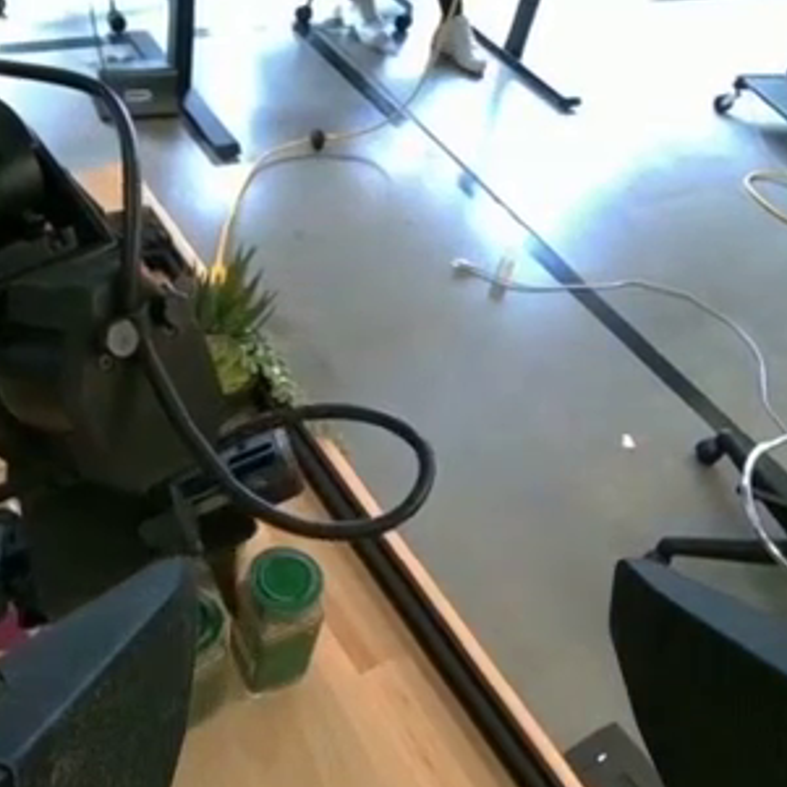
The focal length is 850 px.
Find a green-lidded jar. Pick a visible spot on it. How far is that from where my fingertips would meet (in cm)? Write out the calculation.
Where the fingertips would meet: pixel (412, 590), depth ≈ 10.9 cm
Green-lidded jar: pixel (281, 613), depth ≈ 47.6 cm
Ahead = object depth − fingertip depth = 47.6 − 10.9 = 36.7 cm
Right of the fingertips ≈ -3.8 cm
Down from the fingertips ≈ 7.5 cm
Straight-line distance = √(ahead² + right² + down²) = √(36.7² + (-3.8)² + 7.5²) = 37.7 cm
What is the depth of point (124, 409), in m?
0.295
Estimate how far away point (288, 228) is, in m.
2.359
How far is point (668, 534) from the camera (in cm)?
180.7
